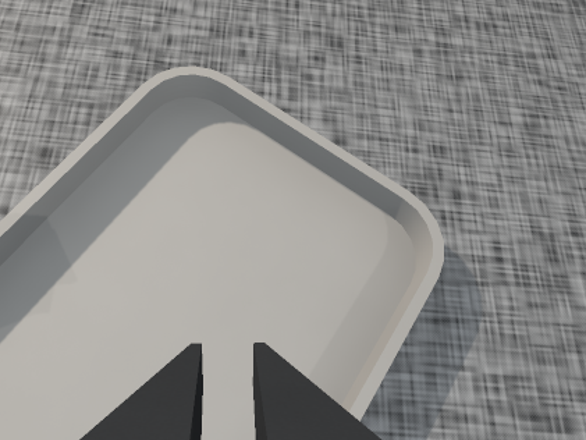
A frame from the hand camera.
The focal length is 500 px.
| real distance the point at <145, 348> to the tray at <110, 308> (centimetres) | 2.7 |
| less depth (the tray at <110, 308> vs the point at <219, 184>) | tray at <110, 308> |
| the point at <497, 52>–the point at <18, 162> distance (centimetres) | 32.5 |
| nearest to cam (the point at <497, 52>|the point at <18, 162>) | point at <18, 162> |
| more remote of the point at <132, 334> and the point at <234, 93> | point at <234, 93> |
| the point at <120, 70> depth (from camera) (centimetres) | 30.3 |
| viewer distance to the point at <145, 348> (centimetres) | 23.8 |
| the point at <120, 70> → the point at <234, 93> length (centimetres) | 7.9 |
